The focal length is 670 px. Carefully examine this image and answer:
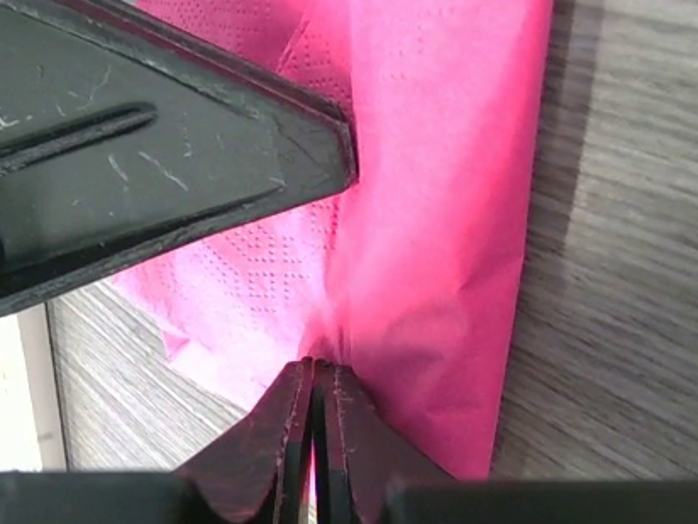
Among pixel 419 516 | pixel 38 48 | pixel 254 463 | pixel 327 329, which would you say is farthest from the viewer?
pixel 327 329

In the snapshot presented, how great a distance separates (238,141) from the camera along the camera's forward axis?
0.117 meters

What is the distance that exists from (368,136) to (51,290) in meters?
0.063

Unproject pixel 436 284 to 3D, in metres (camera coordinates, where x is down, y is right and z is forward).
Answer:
(0.004, 0.015, 0.113)

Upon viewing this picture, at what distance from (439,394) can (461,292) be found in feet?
0.067

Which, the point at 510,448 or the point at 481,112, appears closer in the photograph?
the point at 481,112

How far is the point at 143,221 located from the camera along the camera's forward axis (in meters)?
0.121

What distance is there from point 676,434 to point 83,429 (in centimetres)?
25.0

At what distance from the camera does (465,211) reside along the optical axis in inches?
4.22

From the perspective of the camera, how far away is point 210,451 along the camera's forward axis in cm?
9.2

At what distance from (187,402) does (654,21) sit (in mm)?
171

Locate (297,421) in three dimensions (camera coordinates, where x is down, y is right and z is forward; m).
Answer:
(0.027, -0.009, 0.109)

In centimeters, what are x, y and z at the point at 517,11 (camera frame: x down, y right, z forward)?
(-3.5, 2.4, 9.7)

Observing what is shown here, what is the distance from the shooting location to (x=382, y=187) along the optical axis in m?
0.117

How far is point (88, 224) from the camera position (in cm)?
12.0

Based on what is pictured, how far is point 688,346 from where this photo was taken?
10.0 centimetres

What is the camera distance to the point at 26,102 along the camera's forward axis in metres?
0.111

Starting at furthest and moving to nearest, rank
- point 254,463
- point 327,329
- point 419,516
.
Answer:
point 327,329 > point 254,463 > point 419,516

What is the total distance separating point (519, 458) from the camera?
0.418 ft

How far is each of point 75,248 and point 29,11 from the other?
41 mm

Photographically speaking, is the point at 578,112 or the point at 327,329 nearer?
the point at 578,112
